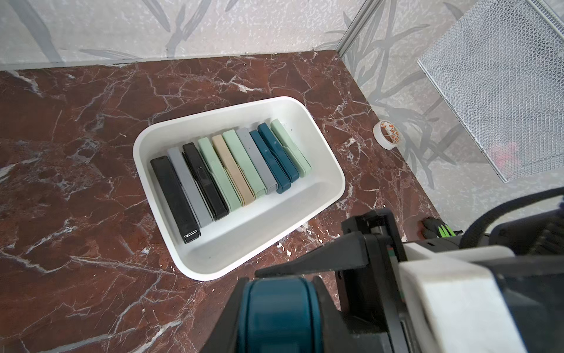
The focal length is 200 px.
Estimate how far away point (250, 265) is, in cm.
36.6
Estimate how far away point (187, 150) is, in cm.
35.9
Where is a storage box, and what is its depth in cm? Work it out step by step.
Location: (232, 240)
Endpoints: (154, 215), (323, 137)
Span in pixels = √((323 - 154)² + (215 - 137)²) = 186 px
Actual span ≈ 35.6 cm
Depth = focal length · actual span / span in pixels = 200 · 35.6 / 186 = 38.3 cm
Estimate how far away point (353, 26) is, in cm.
70.1
